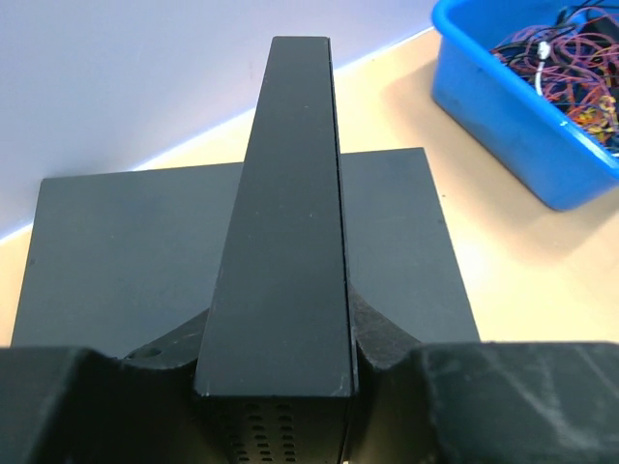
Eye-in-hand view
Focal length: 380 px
[request] How far off is the spot at pixel x=167, y=249 from the spot at pixel x=154, y=165, in centimeters? Just the number.
[reply] 15.1
[request] What is the depth value of the spot at pixel x=65, y=152, in centimeters? Just the number.
[reply] 40.3
[request] How far back from the lens is the spot at pixel x=360, y=282, in centimeters? Just the number.
[reply] 38.2
[request] Does the camera see the spot at pixel x=19, y=300 at a greater distance than the spot at pixel x=451, y=102?
[reply] No.
[request] Farther one, the spot at pixel x=154, y=165 or the spot at pixel x=167, y=249?
[reply] spot at pixel x=154, y=165
